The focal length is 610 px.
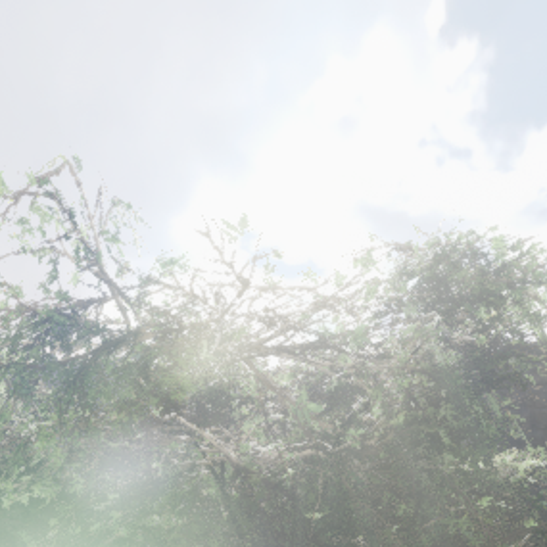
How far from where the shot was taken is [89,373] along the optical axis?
2544 mm

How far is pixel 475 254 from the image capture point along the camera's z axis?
533 centimetres

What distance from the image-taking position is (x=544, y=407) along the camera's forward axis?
1343 centimetres

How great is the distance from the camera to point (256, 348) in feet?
10.7

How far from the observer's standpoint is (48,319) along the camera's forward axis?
8.93 feet
